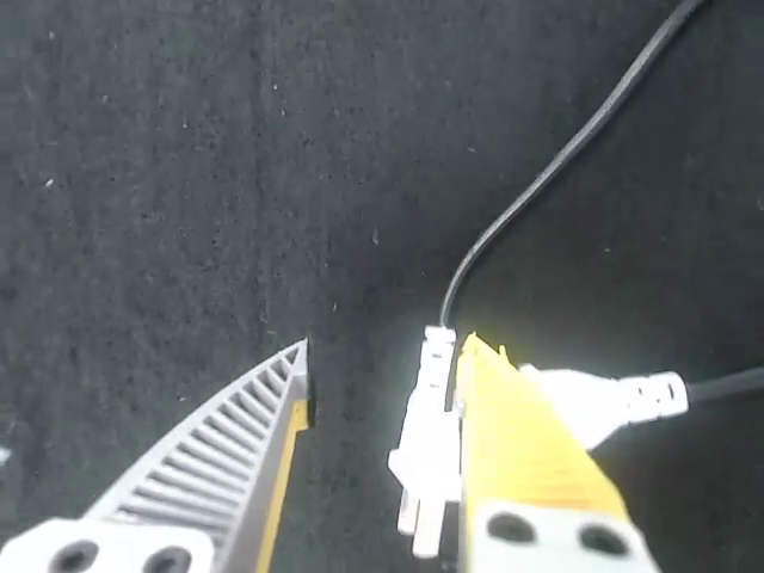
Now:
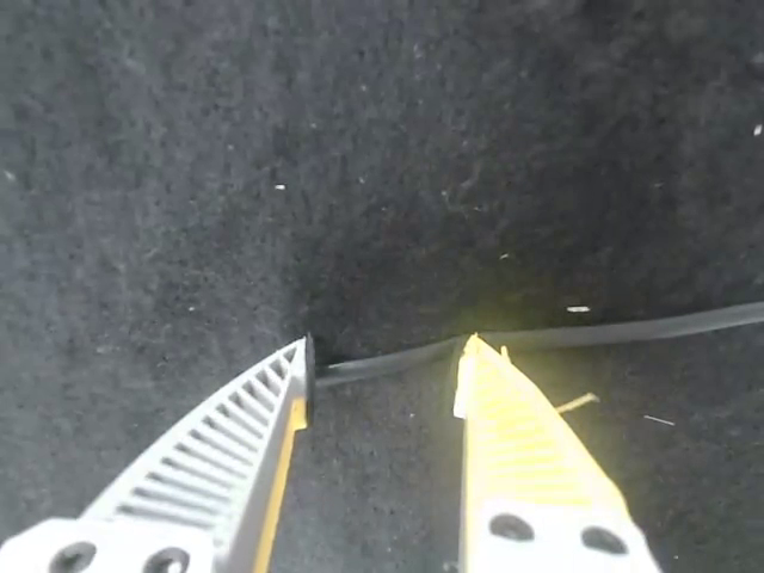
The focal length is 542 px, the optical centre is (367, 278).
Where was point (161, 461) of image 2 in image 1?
on the gripper
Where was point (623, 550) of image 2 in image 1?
on the gripper
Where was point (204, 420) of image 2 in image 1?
on the gripper
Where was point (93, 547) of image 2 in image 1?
on the gripper
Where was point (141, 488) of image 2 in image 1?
on the gripper
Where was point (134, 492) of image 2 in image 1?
on the gripper
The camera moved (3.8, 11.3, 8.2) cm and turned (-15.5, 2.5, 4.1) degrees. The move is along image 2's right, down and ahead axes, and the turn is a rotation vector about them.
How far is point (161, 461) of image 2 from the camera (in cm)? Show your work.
In image 1: it moves with the camera, so can't triangulate
Depth ≈ 8.7 cm
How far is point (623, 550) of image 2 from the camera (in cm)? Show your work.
In image 1: it moves with the camera, so can't triangulate
Depth ≈ 7.0 cm
